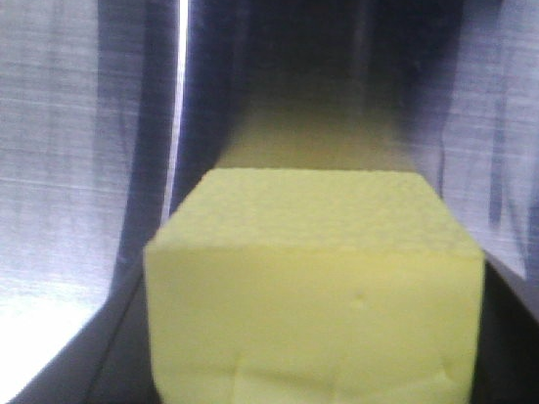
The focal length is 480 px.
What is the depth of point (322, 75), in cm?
13.0
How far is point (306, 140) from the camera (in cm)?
13.4
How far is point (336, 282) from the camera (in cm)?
6.8
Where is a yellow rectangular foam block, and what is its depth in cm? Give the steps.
Location: (305, 287)
Endpoints: (147, 286), (481, 286)
Size in pixels = 481 - 147 = 334 px
True size ≈ 4.8 cm
Distance = focal length × true size / size in pixels = 480 × 4.8 / 334 = 6.9 cm
